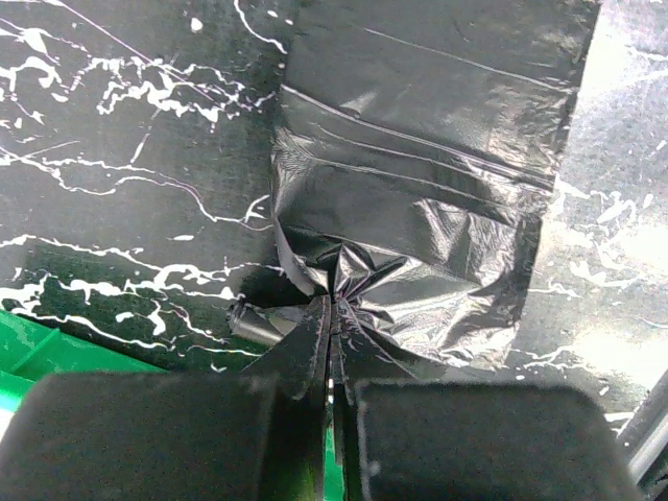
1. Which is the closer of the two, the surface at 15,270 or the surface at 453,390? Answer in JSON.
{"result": "surface at 453,390"}
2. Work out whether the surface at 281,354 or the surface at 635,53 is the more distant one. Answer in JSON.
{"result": "surface at 635,53"}
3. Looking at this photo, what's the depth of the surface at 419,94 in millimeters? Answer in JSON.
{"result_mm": 173}
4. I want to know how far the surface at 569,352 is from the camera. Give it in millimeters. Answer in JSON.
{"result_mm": 240}
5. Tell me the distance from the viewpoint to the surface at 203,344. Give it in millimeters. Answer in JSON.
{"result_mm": 250}
